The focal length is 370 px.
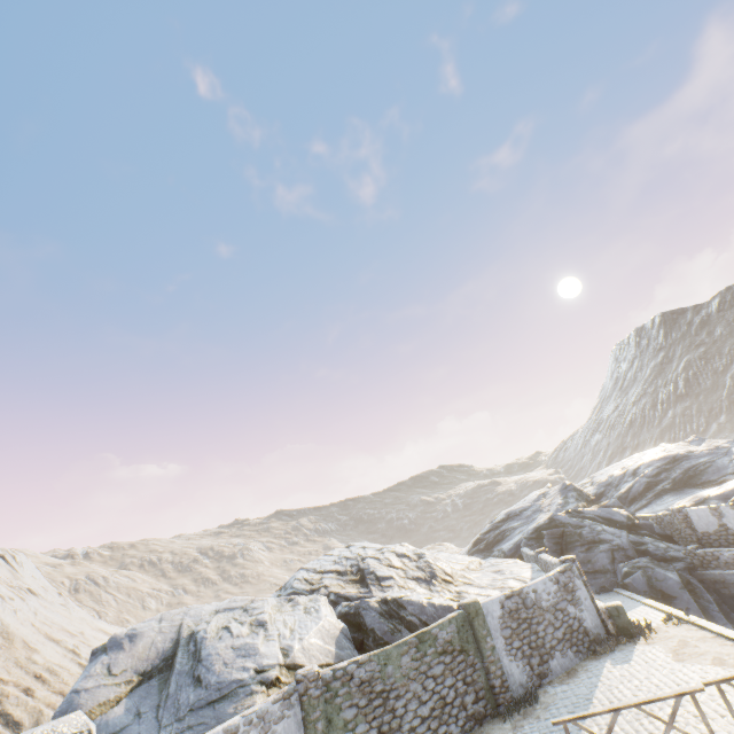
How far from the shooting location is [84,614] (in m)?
56.0

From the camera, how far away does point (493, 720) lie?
1198 centimetres

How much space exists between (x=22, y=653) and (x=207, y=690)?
25135 mm

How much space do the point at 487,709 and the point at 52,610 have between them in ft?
143

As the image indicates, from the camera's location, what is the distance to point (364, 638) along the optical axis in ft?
49.1

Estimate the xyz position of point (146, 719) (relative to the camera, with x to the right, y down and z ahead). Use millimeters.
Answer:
(-6509, 10398, 10820)

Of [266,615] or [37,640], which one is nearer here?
[266,615]

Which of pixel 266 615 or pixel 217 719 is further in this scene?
pixel 266 615

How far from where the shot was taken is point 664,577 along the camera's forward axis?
66.7 feet

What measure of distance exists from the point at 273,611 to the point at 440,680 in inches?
280

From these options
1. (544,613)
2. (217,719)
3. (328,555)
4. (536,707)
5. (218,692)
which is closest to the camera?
(217,719)

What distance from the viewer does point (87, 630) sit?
3512cm

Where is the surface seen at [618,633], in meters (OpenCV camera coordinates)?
(10.30, 10.91, 15.02)

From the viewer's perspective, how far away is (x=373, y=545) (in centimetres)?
2780

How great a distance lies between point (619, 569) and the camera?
21.9m

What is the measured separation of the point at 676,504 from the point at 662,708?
71.2ft

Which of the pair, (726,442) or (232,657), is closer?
(232,657)

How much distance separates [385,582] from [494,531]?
19.0 meters

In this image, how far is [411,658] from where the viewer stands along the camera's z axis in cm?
1216

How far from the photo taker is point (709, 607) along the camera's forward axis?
1908 cm

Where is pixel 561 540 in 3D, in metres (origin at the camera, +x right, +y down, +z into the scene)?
(13.39, 11.97, 25.28)

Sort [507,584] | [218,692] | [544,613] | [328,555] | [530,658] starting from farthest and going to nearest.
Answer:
[328,555] > [507,584] > [544,613] > [530,658] > [218,692]

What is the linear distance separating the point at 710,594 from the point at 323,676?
21.8 m
